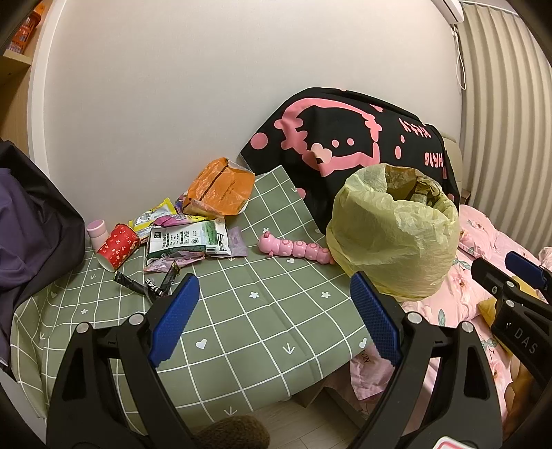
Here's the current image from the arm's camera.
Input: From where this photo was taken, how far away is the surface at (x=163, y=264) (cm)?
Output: 33.0 cm
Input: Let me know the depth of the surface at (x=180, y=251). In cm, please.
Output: 34.7 cm
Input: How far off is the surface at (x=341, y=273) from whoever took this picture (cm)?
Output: 34.4 cm
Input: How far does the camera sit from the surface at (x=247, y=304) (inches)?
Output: 11.1 in
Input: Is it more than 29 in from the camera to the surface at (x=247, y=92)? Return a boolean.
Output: false
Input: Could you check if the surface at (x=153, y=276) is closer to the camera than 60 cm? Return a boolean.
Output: true
